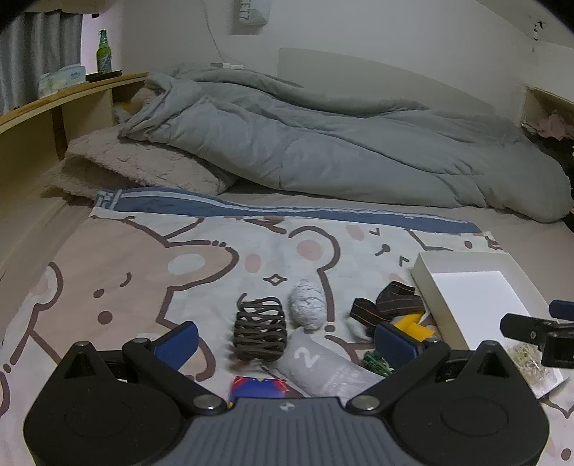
Input: I need to know: is the point at column 349, row 200 over 160 centimeters from the camera? (yes/no)
Output: no
Input: Camera distance of the point at column 230, row 177? Give it in centimetres. Round it.
Output: roughly 66 centimeters
Input: If you stretched a string from the point at column 318, row 269 straight to the point at column 230, row 177, how long would it be? Give it in centimetres. Round it.
Output: roughly 37 centimeters
Input: Find the depth of the point at column 318, row 269. Give it in centimetres. Round it.
Output: roughly 46 centimeters
